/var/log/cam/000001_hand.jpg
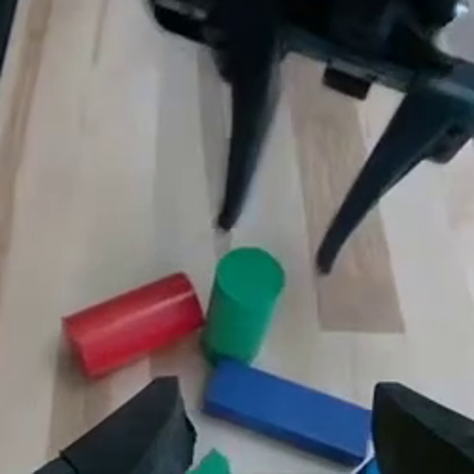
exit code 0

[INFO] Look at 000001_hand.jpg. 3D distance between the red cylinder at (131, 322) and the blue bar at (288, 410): 80 millimeters.
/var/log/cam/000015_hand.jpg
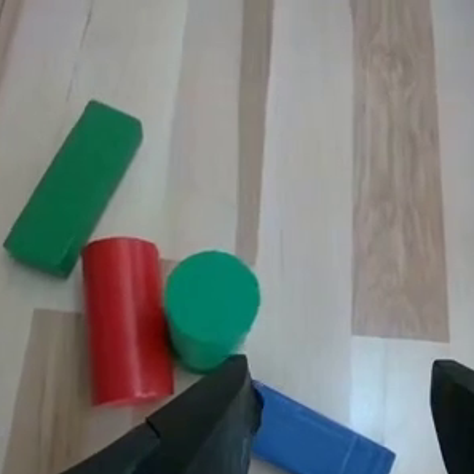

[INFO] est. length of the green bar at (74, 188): 75 millimeters.
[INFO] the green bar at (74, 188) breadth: 26 millimeters.
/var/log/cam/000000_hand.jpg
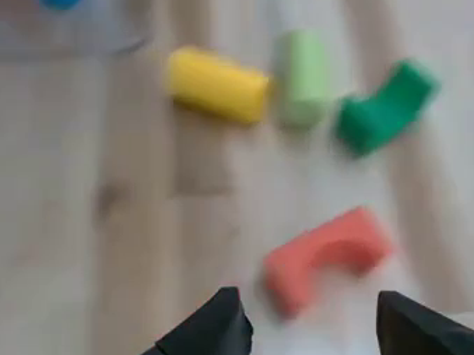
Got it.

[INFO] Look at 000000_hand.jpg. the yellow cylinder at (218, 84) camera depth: 277 millimeters.
